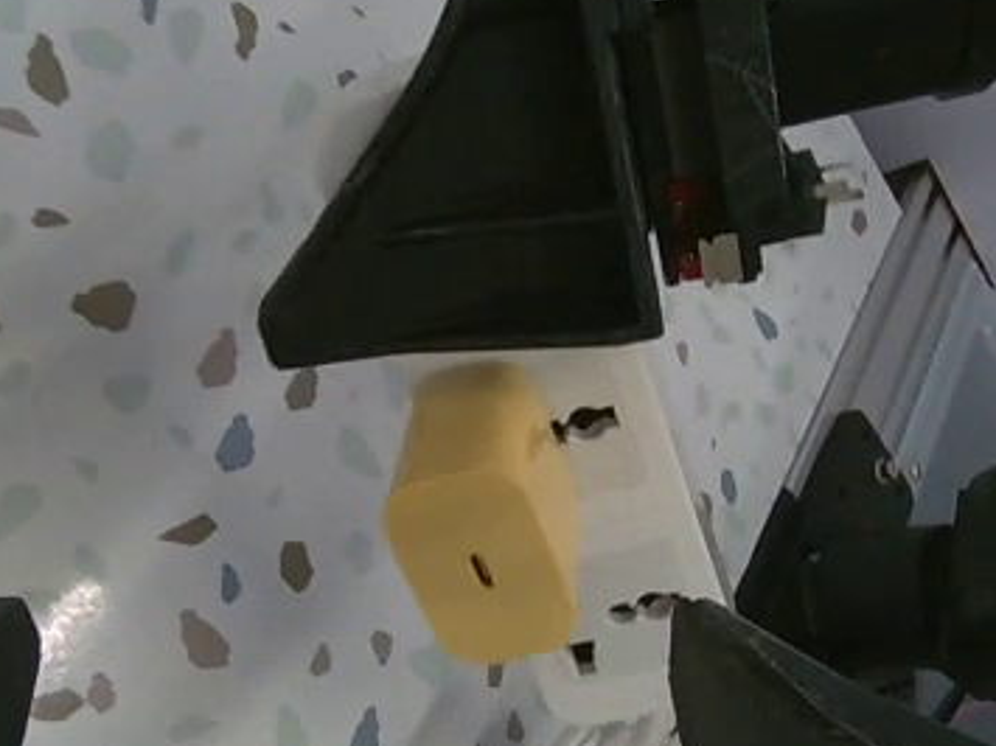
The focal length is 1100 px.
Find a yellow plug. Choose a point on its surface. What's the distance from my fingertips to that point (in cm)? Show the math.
Where the fingertips would meet: pixel (347, 619), depth ≈ 14.8 cm
Yellow plug: pixel (481, 514), depth ≈ 18.9 cm
Ahead = object depth - fingertip depth = 18.9 - 14.8 = 4.1 cm
Right of the fingertips ≈ 2.1 cm
Down from the fingertips ≈ -1.1 cm
Distance = √(ahead² + right² + down²) = √(4.1² + 2.1² + (-1.1)²) = 4.7 cm
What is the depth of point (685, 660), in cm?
13.9
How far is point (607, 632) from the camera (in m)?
0.246
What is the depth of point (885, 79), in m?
0.183
